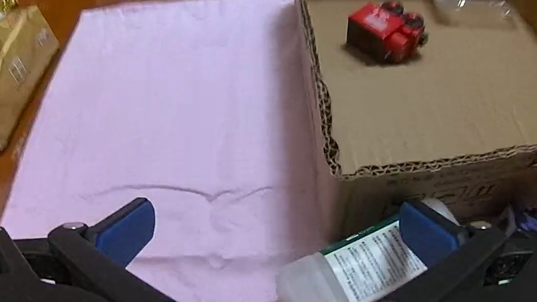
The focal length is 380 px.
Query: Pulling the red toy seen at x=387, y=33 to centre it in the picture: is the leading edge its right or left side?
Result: Left.
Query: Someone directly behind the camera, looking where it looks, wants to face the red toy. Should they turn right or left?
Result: Right.
